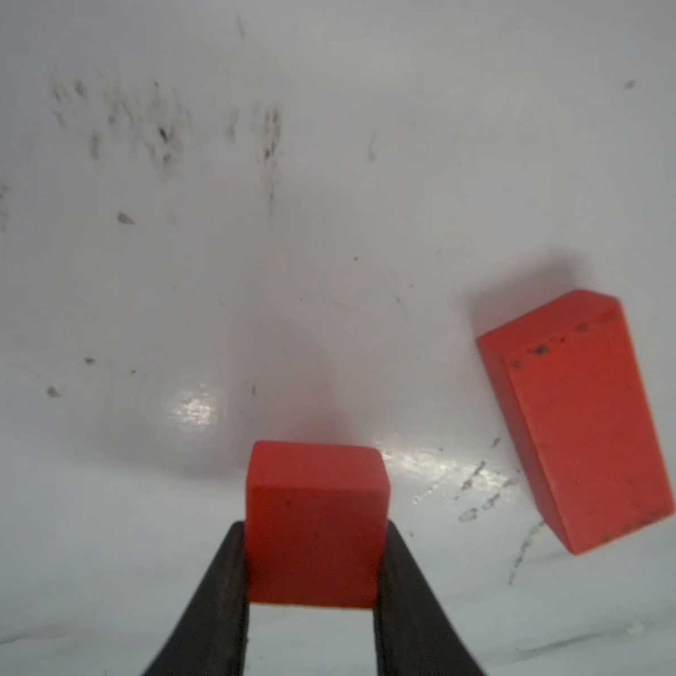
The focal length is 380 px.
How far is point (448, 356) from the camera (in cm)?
10.3
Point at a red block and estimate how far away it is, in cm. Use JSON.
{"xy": [559, 360], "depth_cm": 8.8}
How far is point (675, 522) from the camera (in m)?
0.12
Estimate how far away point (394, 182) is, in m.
0.09
